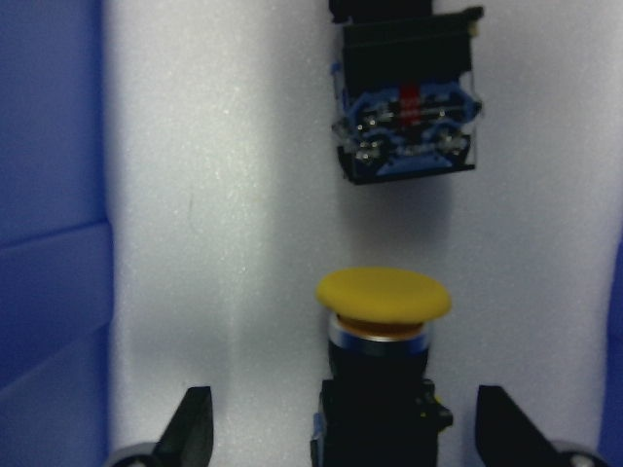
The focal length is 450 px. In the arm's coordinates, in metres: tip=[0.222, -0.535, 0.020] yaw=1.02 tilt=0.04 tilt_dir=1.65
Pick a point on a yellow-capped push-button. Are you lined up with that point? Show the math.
Yellow-capped push-button: at (382, 296)
Spot straight below the gripper: (349, 397)
Offset right in the image ≈ 0.007 m
Offset up in the image ≈ 0.042 m
Image right, in the arm's axes = (cos(yaw), sin(yaw)) = (cos(1.02), sin(1.02)) = (0.523, 0.852)
Image up, in the arm's axes = (-sin(yaw), cos(yaw)) = (-0.852, 0.523)
Move = offset right × image right + offset up × image up = 0.007 × (0.523, 0.852) + 0.042 × (-0.852, 0.523) = (-0.032, 0.028) m
New position = tip + move = (0.222, -0.535) + (-0.032, 0.028) = (0.190, -0.507) m
Distance to move = √((-0.032)² + 0.028²) = 0.043 m
Lined up (within 0.02 m)? 0.043 ≥ 0.02, so no
